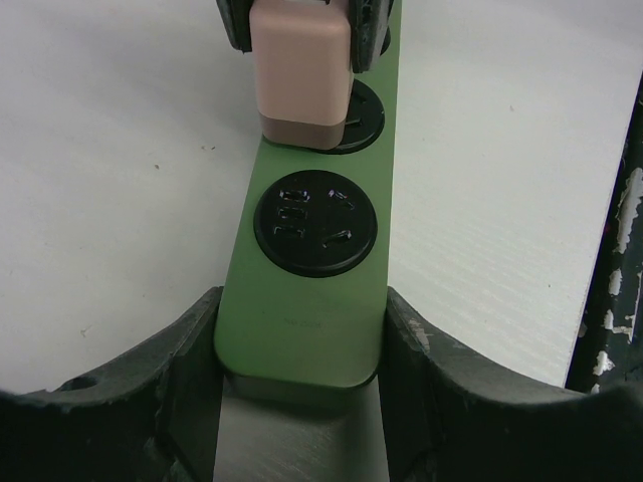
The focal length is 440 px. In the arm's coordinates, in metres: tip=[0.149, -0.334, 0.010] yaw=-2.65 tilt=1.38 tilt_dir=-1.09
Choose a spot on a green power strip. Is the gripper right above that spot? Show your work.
Green power strip: at (297, 333)
Where the gripper would land: (303, 296)
Error right in the image ≈ -0.002 m
Error up in the image ≈ -0.021 m
Image right, in the arm's axes = (cos(yaw), sin(yaw)) = (cos(-2.65), sin(-2.65)) = (-0.882, -0.472)
Image up, in the arm's axes = (-sin(yaw), cos(yaw)) = (0.472, -0.882)
Move = error right × image right + error up × image up = -0.002 × (-0.882, -0.472) + (-0.021) × (0.472, -0.882) = (-0.008, 0.019) m
New position = tip + move = (0.149, -0.334) + (-0.008, 0.019) = (0.141, -0.315) m
Distance to move = √((-0.008)² + 0.019²) = 0.021 m
Lined up (within 0.02 m)? 0.021 ≥ 0.02, so no
